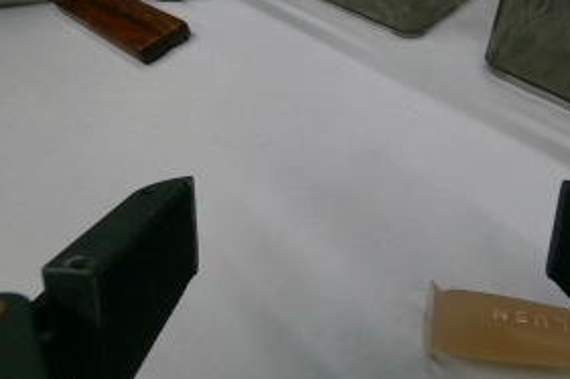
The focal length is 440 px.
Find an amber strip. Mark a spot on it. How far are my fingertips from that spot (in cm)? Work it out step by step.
Where the fingertips would meet: at (362, 199), depth ≈ 11.2 cm
Amber strip: at (508, 327), depth ≈ 11.6 cm
Forward = object depth - fingertip depth = 11.6 - 11.2 = 0.4 cm
Right of the fingertips ≈ 3.9 cm
Down from the fingertips ≈ 3.4 cm
Total distance = √(forward² + right² + down²) = √(0.4² + 3.9² + 3.4²) = 5.2 cm
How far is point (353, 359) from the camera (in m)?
0.128
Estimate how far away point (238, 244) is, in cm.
15.6
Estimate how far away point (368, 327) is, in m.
0.134
